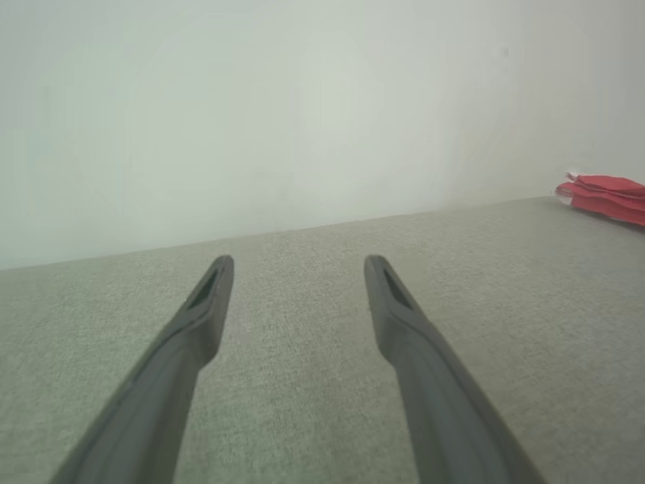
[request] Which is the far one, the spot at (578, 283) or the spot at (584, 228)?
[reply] The spot at (584, 228).
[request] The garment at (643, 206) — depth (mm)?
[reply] 365mm.
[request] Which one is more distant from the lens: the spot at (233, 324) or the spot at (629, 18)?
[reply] The spot at (629, 18).
